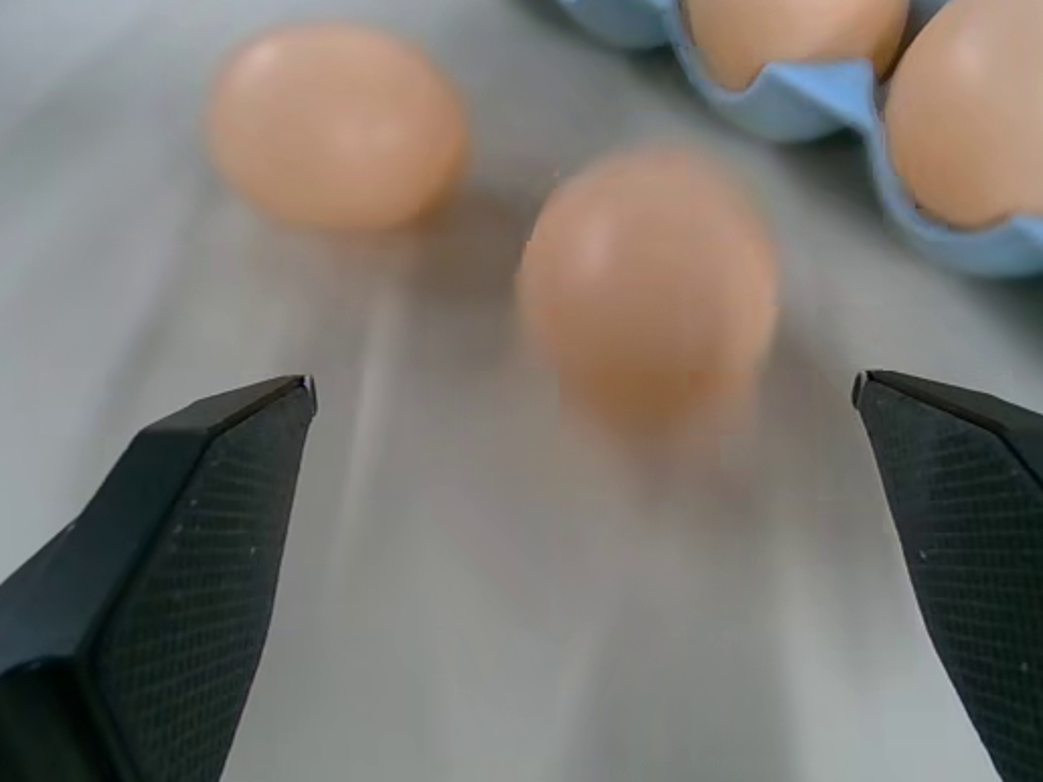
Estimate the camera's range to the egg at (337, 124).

around 13.6 centimeters

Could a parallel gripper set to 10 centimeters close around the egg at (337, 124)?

yep

